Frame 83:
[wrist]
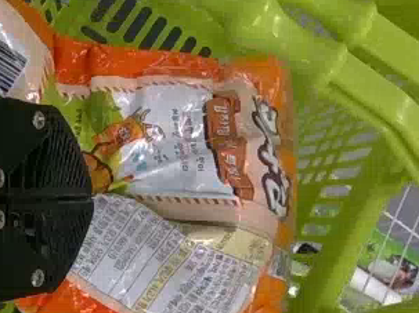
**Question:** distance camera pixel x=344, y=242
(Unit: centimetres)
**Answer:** 28.1 cm, roughly.

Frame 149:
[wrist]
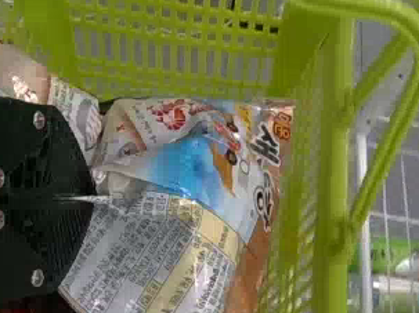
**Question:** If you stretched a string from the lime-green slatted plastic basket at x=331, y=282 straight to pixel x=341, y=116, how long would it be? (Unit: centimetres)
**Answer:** ~10.3 cm

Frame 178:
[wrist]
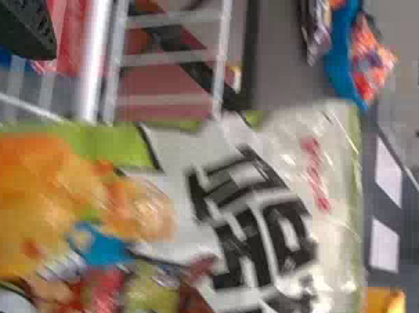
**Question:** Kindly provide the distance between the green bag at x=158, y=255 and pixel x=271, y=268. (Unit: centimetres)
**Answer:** Roughly 5.5 cm in a straight line.

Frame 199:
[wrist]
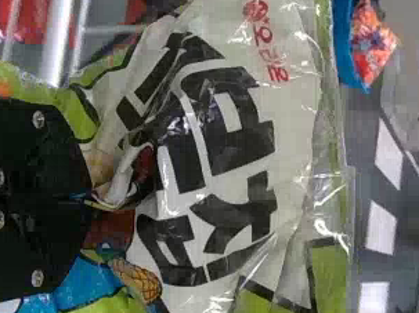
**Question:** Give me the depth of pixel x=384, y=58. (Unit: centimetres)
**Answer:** It's 151.0 cm away.

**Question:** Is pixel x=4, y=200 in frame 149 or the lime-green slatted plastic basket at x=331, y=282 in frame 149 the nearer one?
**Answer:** I'd say pixel x=4, y=200 in frame 149.

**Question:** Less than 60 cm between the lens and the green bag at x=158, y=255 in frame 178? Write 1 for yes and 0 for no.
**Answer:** 1

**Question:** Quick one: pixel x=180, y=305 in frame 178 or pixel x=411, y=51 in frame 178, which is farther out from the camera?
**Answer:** Pixel x=411, y=51 in frame 178 lies farther out.

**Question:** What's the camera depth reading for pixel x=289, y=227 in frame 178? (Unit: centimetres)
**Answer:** Somewhere near 26.6 cm.

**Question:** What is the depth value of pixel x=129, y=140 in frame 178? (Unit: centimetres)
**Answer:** About 29.4 cm from the camera.

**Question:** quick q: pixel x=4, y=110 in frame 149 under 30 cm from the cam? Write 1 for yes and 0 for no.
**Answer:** 1

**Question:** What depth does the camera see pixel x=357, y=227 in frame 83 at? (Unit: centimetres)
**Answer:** The camera is 28.2 cm from pixel x=357, y=227 in frame 83.

